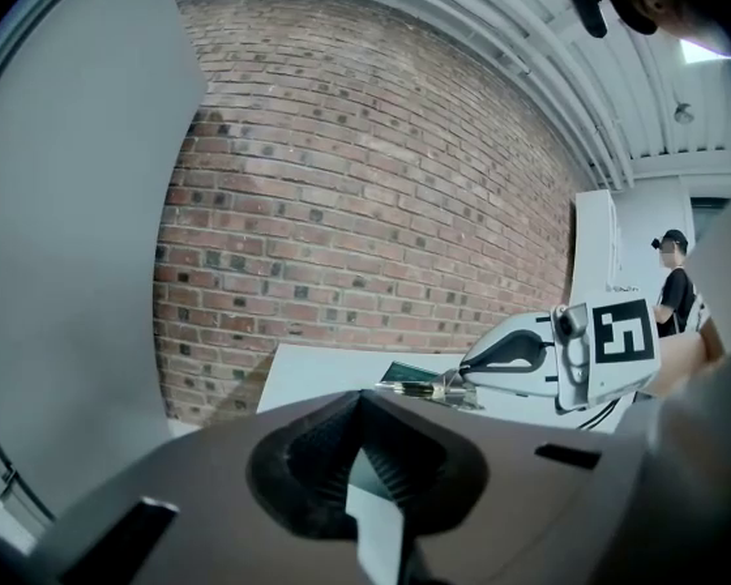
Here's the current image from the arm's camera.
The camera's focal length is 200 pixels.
Say the depth of the spot at x=465, y=263. Roughly is fine.
Roughly 30 inches.
Say the depth of the spot at x=364, y=265. Roughly is fine.
Roughly 25 inches.
Say the depth of the spot at x=362, y=187. Roughly is fine.
Roughly 23 inches.
Say the depth of the spot at x=512, y=182. Roughly is fine.
Roughly 32 inches.
